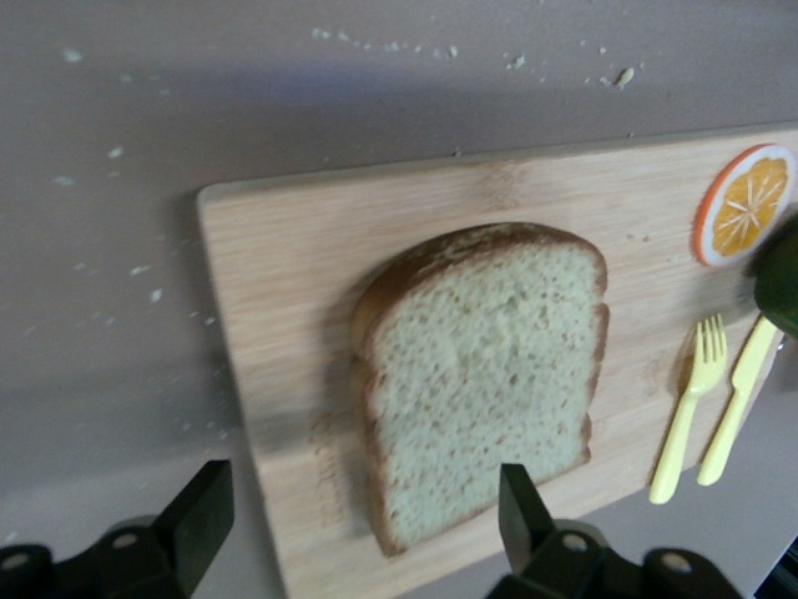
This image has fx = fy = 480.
[INFO] left or right from the fingertips to the orange slice: right
[INFO] the orange slice depth (from camera): 9 inches
[INFO] camera-to-cutting board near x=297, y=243 distance: 6 inches
[INFO] alignment offset from the tool axis to the cutting board: left 1 inch, then up 3 inches
